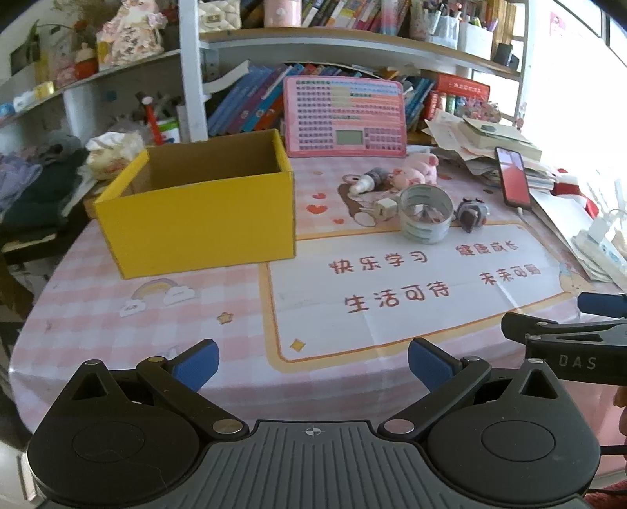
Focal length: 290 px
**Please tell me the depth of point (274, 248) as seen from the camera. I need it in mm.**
359 mm

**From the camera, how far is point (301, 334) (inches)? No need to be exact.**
11 in

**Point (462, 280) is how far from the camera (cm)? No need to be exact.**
35 cm

